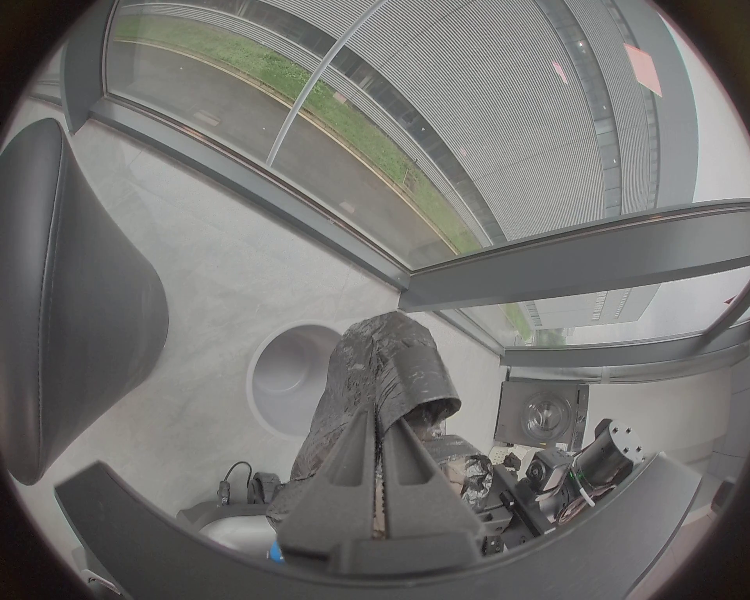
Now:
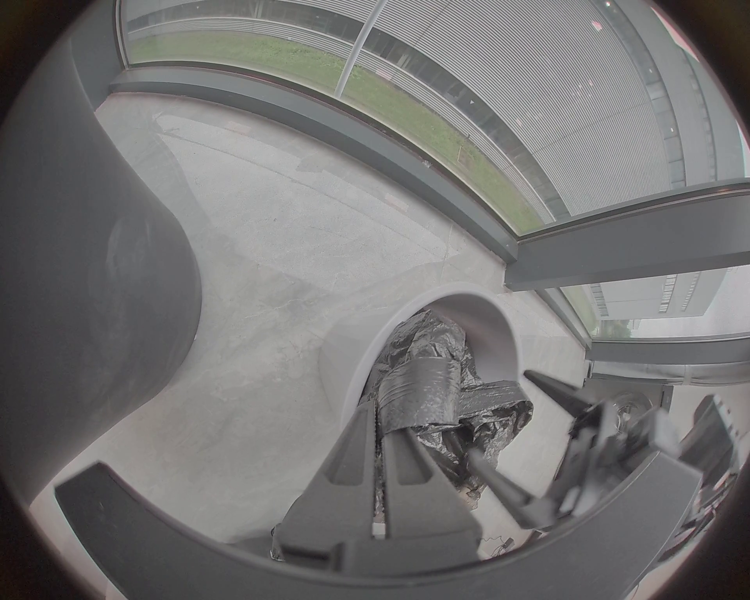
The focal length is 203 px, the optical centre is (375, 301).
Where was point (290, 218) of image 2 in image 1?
[228, 265]
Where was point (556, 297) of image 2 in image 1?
[453, 316]
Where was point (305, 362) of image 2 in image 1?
[237, 364]
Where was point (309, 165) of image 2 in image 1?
[243, 223]
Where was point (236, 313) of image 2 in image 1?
[191, 330]
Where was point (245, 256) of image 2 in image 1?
[198, 291]
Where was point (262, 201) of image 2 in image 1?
[209, 251]
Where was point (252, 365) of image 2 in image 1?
[202, 365]
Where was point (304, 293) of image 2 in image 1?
[237, 318]
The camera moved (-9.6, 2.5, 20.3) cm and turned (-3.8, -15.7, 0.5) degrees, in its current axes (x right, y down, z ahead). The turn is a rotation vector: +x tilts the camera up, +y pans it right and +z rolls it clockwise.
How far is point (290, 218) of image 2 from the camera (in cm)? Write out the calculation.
Same point in image 1: (228, 265)
Lens distortion: too large to triangulate
Depth ≈ 33.7 cm
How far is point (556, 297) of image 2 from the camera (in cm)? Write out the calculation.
Same point in image 1: (453, 316)
Lens distortion: too large to triangulate
Depth ≈ 71.9 cm
